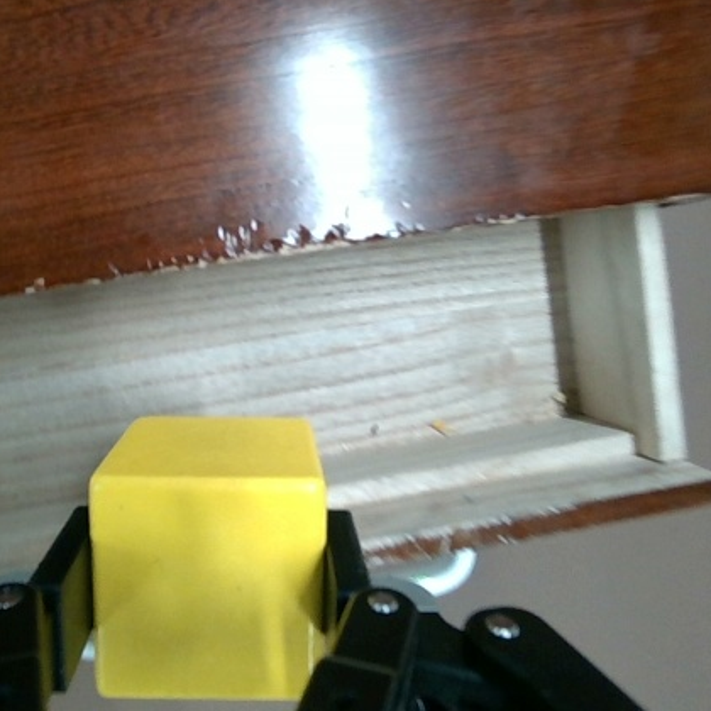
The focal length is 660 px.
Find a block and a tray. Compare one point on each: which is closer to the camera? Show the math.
Block: pixel (203, 551), depth: about 13.9 cm
Tray: pixel (222, 346), depth: about 27.9 cm
Depths: 13.9 < 27.9
Closer to the camera: block
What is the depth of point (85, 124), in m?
0.18
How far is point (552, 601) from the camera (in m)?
0.42
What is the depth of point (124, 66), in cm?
18.6
